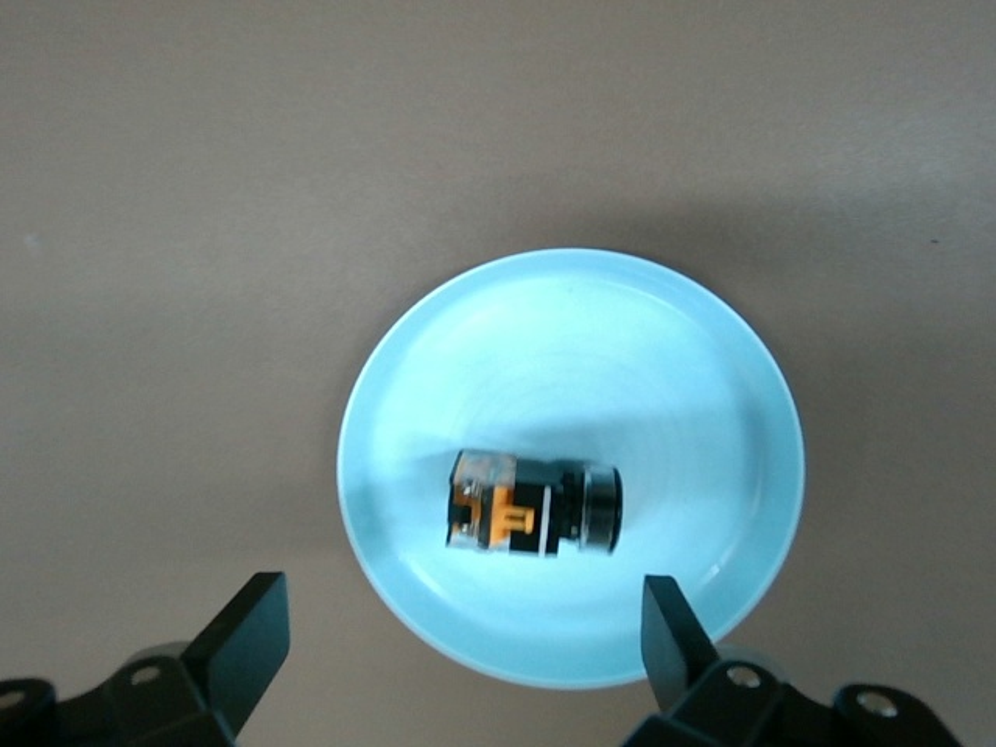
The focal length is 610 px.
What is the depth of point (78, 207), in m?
0.25
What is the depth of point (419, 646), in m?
0.28
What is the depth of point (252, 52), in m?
0.23
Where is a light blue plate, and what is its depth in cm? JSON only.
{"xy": [579, 354], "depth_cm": 24.1}
